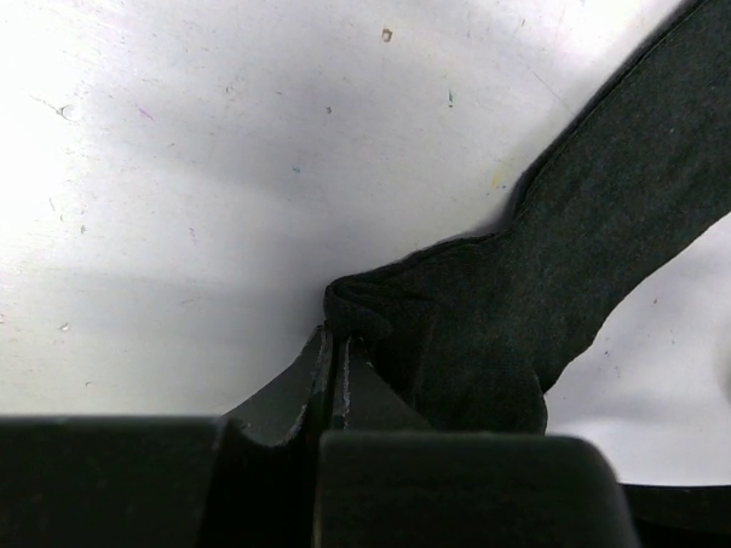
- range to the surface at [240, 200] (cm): 12
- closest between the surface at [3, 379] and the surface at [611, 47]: surface at [3, 379]
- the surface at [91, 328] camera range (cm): 12
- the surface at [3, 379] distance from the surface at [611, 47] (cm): 20
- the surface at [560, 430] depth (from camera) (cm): 24
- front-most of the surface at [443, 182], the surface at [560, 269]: surface at [443, 182]
